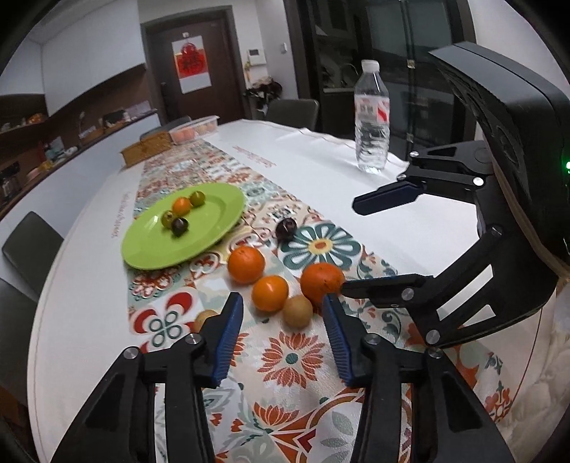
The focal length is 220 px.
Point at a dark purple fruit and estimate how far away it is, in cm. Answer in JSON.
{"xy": [285, 229], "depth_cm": 25.8}
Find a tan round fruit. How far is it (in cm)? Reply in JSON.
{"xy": [298, 307], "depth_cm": 17.4}
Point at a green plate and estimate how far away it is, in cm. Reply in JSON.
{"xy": [149, 246], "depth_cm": 29.4}
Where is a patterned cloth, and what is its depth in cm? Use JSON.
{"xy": [281, 405], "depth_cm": 13.1}
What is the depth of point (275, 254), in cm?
25.6
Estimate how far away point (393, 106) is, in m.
1.300
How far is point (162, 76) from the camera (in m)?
1.523
